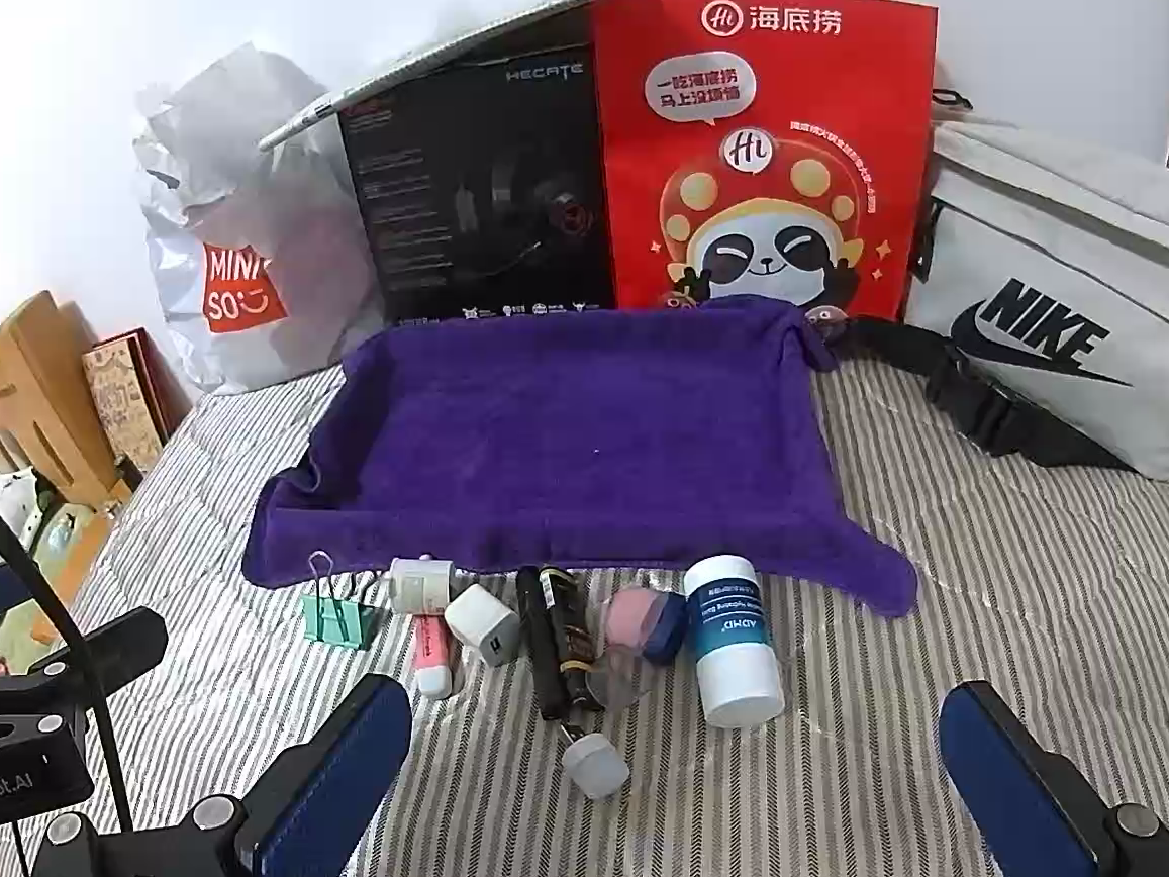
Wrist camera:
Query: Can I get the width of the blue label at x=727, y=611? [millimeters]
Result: I'd say 33 mm.
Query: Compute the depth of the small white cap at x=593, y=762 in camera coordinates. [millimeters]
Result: It's about 240 mm away.
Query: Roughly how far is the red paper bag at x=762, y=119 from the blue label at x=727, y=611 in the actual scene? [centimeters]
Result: Straight line: 32.5 cm.
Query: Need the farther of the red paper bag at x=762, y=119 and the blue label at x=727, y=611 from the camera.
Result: The red paper bag is the farther one.
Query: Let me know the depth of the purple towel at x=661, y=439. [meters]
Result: Somewhere near 0.399 m.
